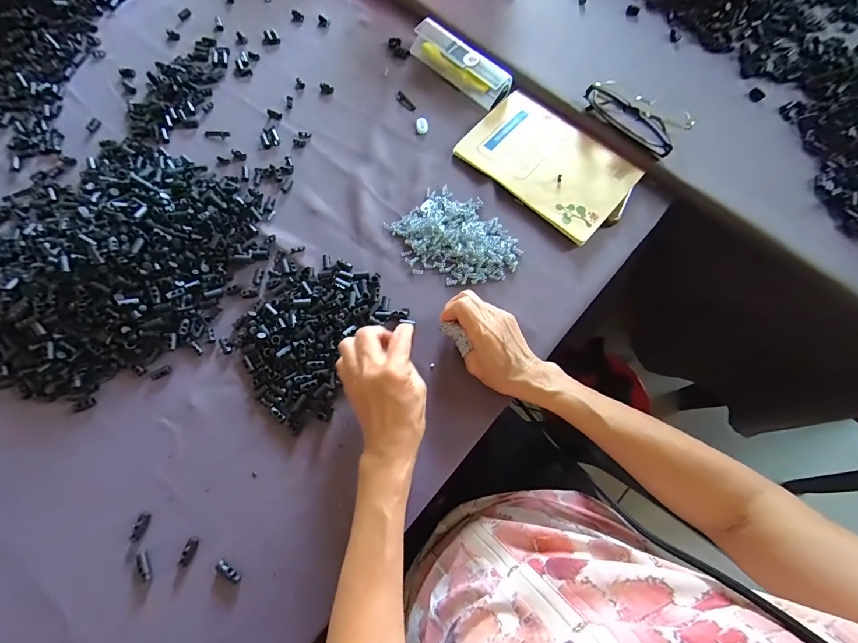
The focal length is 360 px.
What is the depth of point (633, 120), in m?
0.454
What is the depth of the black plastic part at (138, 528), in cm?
34.3
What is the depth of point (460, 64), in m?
0.489
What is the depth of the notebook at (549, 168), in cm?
47.0
